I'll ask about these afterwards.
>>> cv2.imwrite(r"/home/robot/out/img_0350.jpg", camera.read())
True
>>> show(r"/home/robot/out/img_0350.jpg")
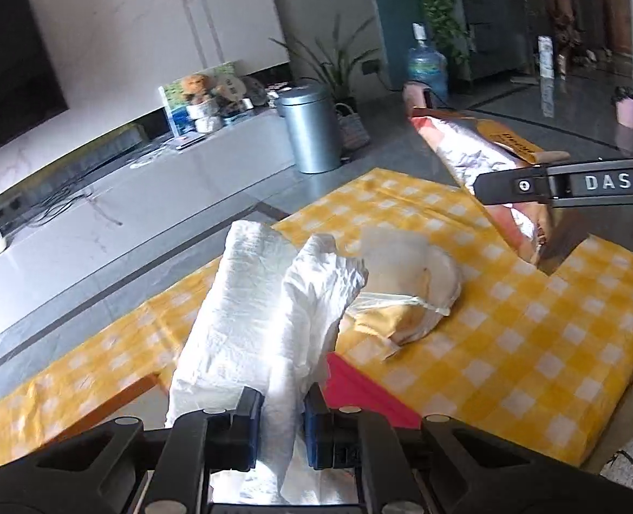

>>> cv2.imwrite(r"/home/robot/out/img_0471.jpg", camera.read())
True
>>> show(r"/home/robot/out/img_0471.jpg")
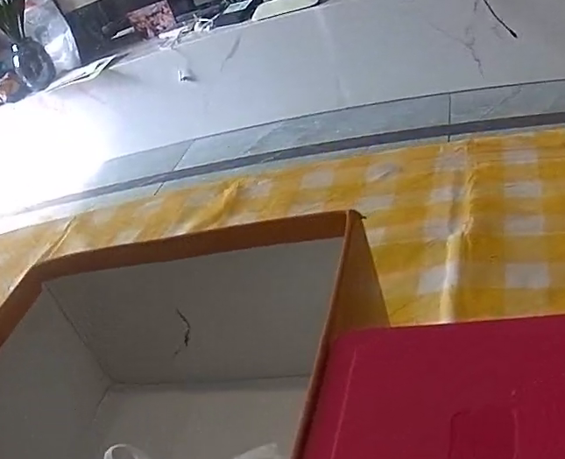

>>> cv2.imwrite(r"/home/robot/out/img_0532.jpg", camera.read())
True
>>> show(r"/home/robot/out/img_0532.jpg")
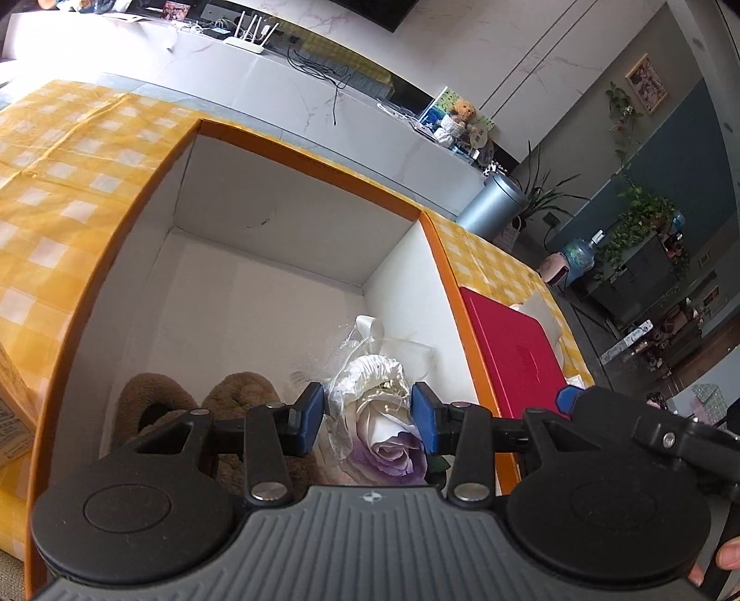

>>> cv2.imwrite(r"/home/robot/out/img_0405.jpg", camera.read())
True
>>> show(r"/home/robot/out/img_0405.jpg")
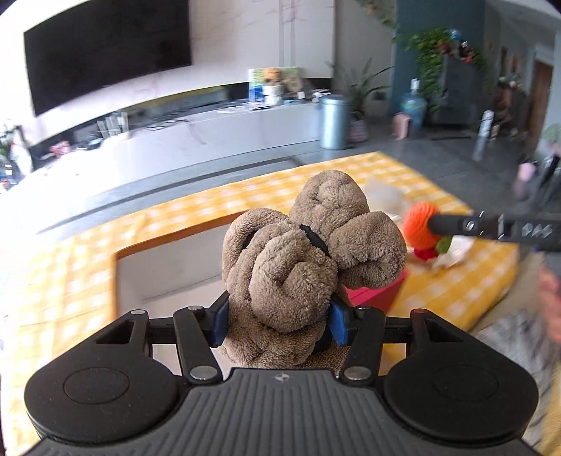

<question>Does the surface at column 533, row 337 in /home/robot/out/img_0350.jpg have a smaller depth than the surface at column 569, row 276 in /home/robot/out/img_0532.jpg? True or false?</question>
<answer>true</answer>
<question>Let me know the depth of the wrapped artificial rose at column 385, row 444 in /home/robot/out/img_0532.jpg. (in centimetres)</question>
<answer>13.9</answer>
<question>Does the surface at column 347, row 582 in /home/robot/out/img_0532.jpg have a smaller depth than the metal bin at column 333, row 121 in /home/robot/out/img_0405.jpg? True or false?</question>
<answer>true</answer>
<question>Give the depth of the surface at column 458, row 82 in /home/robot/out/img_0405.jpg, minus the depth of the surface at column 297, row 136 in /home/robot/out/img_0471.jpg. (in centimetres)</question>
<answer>36.9</answer>
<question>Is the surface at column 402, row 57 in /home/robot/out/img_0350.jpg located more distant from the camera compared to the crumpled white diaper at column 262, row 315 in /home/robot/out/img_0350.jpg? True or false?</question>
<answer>true</answer>
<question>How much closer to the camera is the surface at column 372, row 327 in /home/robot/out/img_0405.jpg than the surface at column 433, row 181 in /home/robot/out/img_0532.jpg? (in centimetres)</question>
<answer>166.5</answer>
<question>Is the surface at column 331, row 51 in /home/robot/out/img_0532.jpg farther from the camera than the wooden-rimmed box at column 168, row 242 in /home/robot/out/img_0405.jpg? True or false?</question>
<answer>true</answer>
